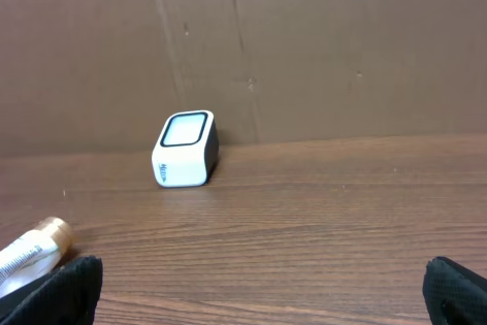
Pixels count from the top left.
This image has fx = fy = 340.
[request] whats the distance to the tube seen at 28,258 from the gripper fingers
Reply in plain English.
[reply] The tube seen at 28,258 sits 37.9 cm from the gripper's fingertips.
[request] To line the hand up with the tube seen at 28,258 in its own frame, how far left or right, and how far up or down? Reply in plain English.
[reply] To line the gripper up with the tube seen at 28,258 in its own frame, it should move 25.6 cm to the left and 18.5 cm down.
